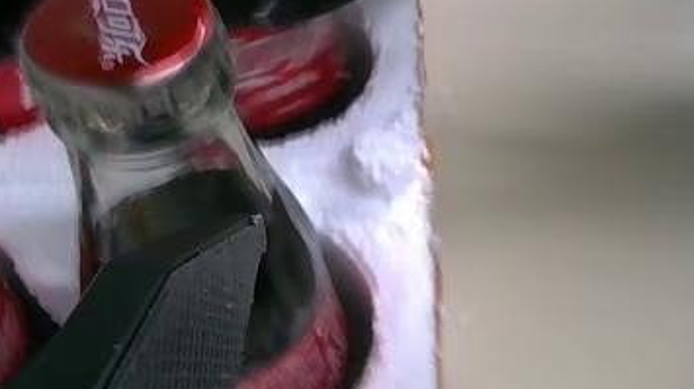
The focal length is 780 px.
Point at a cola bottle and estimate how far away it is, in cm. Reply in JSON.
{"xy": [126, 47], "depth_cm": 10.3}
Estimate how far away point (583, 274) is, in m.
0.29
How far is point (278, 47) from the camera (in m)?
0.20
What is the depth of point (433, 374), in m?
0.17
